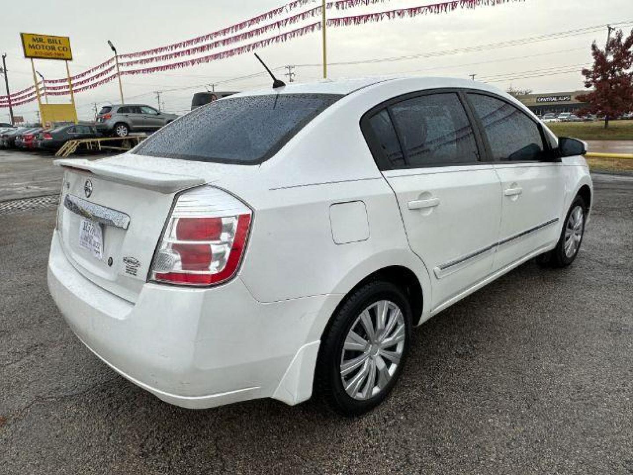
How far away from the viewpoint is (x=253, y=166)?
1.85 metres

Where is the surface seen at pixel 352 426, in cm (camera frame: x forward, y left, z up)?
(216, -17, -91)

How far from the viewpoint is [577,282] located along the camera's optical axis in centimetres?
388

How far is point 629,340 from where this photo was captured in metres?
2.89

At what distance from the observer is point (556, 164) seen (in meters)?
3.55

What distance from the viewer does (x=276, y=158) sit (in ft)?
6.15

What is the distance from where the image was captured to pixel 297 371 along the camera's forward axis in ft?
6.06

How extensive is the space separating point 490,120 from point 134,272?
2416 mm

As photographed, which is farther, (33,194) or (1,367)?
(33,194)

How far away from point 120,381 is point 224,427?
764 millimetres

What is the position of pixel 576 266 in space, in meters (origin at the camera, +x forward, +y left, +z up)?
(4.30, -2.48, -0.27)

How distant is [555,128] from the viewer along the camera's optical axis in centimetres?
4047

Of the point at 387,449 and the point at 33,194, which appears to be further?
the point at 33,194

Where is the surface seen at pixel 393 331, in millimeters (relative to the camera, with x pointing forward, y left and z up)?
(2291, -392, -479)

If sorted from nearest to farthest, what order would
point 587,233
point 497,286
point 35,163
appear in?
point 497,286, point 587,233, point 35,163

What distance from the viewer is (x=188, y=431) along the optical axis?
214cm

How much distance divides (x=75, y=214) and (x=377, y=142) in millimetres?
1531

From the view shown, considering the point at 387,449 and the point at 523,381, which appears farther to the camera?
the point at 523,381

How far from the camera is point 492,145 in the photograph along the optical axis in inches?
115

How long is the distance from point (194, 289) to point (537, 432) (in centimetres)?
168

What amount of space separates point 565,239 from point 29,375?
13.7ft

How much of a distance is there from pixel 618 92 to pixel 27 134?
122 ft

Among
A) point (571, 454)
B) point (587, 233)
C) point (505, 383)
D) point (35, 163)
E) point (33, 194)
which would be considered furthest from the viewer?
point (35, 163)
